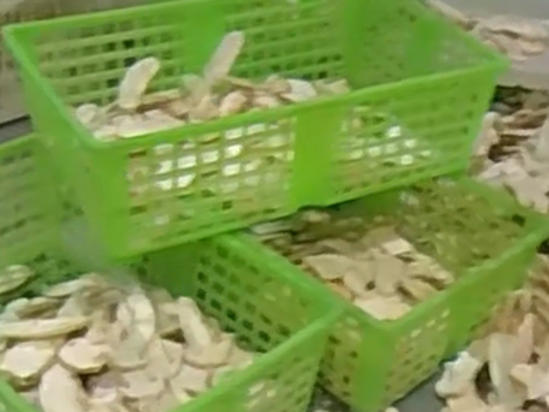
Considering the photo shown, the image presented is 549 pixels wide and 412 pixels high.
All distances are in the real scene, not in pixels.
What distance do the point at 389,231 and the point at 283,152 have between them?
17.9cm

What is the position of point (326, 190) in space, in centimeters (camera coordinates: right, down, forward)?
(3.9, -1.2, 72.4)

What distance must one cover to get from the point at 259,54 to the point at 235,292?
0.251m

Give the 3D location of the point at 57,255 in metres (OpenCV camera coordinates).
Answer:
(-0.189, 0.043, 0.842)

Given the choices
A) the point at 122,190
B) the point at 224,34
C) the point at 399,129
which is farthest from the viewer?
the point at 224,34

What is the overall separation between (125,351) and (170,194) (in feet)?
0.370

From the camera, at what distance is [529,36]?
1026mm

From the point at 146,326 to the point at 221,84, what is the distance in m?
0.234

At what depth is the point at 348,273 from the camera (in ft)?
2.506

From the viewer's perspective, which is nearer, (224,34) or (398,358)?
(398,358)

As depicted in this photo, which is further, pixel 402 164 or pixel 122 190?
pixel 402 164

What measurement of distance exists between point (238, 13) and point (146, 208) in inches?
9.69

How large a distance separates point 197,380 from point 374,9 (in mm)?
408

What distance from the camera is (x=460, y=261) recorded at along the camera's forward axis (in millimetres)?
831

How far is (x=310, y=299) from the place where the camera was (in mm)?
666

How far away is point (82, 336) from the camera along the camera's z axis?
0.682 meters

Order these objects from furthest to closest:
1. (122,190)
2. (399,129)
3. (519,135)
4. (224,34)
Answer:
1. (519,135)
2. (224,34)
3. (399,129)
4. (122,190)

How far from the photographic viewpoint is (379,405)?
694mm

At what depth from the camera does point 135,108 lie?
79.2 cm

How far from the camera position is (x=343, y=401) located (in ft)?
2.304

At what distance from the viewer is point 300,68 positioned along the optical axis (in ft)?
2.939

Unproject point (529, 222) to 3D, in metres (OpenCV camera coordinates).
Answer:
(0.204, 0.014, 0.758)
